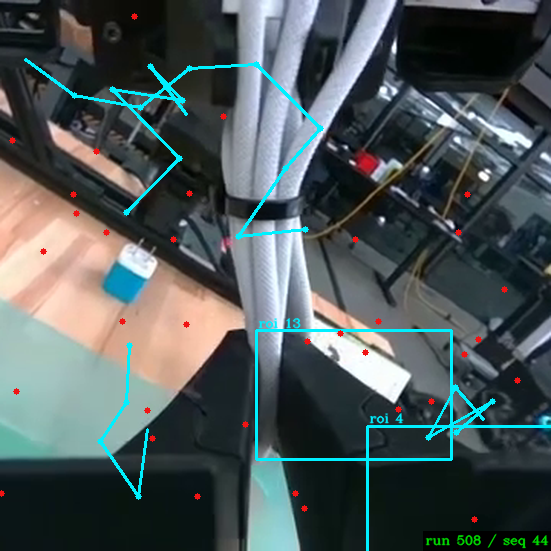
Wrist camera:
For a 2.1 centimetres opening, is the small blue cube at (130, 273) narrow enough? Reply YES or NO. NO.
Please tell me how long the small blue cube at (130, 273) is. Around 5.1 centimetres long.
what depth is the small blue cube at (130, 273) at The camera is 42.8 centimetres from the small blue cube at (130, 273).
